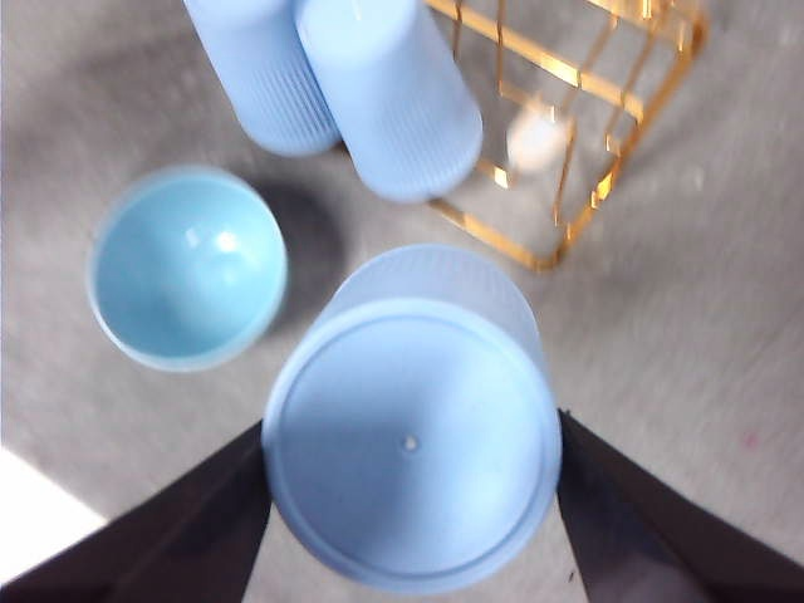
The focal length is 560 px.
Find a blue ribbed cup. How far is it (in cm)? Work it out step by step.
Location: (412, 479)
Opposite edges: (265, 457), (549, 389)
Size in pixels = √((549 − 265)² + (457 − 389)²) = 292 px
Real size ≈ 5.2 cm
Distance from the camera = focal length × real size ÷ size in pixels = 560 × 5.2 ÷ 292 = 10.0 cm
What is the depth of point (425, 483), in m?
0.10
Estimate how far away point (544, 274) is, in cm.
36.1
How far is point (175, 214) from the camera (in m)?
0.36
